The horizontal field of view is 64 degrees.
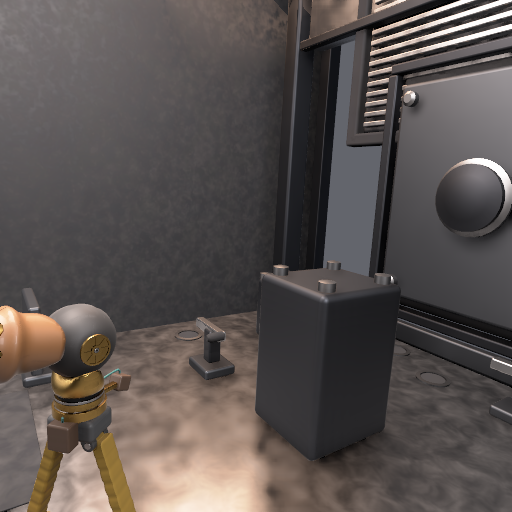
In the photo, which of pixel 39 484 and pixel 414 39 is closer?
pixel 39 484

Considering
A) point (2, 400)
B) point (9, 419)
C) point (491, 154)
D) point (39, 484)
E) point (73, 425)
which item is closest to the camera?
point (73, 425)

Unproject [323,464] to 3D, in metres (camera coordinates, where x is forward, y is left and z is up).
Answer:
(0.843, -0.140, -0.432)

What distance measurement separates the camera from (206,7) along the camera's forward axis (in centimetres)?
237.4

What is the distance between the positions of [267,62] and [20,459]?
2552 mm

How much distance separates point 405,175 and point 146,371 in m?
1.279

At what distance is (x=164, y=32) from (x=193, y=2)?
0.261 m

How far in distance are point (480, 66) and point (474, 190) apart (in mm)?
501

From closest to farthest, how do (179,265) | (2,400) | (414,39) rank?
1. (2,400)
2. (414,39)
3. (179,265)

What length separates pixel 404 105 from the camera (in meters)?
1.701

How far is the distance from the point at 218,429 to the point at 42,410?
16.95 inches

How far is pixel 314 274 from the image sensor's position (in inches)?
37.88

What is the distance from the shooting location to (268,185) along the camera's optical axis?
2.836 meters

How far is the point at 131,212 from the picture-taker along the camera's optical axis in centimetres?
234.6

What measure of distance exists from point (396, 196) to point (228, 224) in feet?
4.071

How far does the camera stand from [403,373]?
1280 millimetres

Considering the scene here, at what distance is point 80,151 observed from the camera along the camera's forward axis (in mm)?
2142

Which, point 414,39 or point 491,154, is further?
point 414,39

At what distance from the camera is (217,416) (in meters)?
0.994

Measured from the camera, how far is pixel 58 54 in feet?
6.596

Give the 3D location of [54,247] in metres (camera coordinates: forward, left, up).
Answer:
(2.155, 1.067, 0.045)

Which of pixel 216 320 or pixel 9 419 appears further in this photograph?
pixel 216 320

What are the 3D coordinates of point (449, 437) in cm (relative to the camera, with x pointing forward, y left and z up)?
(95.9, -45.6, -42.7)
